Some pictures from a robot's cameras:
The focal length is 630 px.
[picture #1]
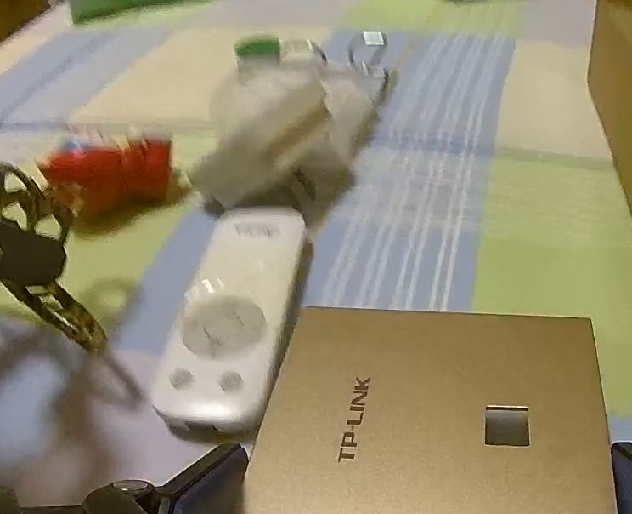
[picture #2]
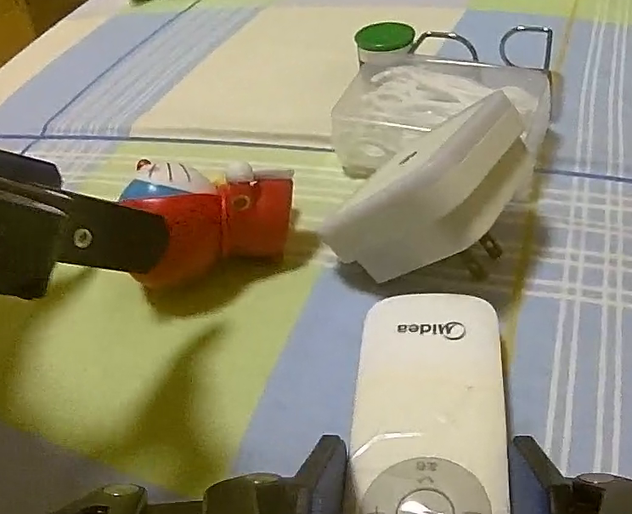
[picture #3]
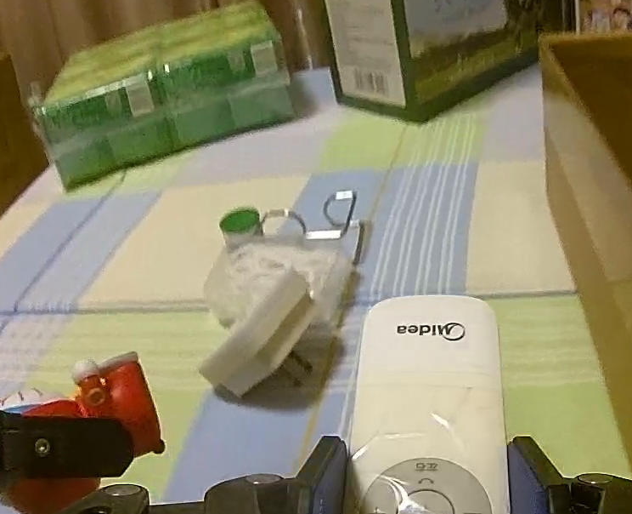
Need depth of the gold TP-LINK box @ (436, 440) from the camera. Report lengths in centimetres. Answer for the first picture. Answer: approximately 13.1 centimetres
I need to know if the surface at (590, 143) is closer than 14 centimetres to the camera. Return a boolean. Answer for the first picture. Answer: false
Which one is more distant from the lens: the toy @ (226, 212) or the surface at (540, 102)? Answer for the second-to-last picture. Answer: the surface at (540, 102)
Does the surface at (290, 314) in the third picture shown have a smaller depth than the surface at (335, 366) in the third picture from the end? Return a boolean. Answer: false
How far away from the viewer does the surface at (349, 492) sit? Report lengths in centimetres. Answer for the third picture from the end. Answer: approximately 12.4 centimetres
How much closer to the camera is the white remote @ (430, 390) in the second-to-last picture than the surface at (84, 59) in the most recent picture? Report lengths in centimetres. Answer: 58.8 centimetres
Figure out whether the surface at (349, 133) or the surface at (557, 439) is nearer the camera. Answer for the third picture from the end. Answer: the surface at (557, 439)
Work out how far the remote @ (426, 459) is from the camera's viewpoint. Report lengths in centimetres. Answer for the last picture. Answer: approximately 13.6 centimetres
